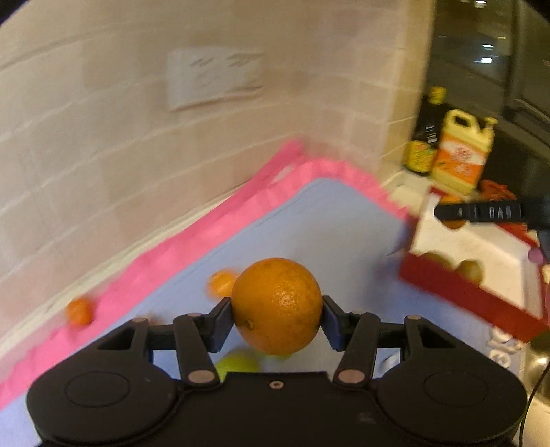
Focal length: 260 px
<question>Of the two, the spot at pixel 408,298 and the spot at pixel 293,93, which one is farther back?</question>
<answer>The spot at pixel 293,93</answer>
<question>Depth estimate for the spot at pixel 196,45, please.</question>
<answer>258 millimetres</answer>
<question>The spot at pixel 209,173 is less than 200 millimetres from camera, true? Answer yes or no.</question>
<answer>No</answer>
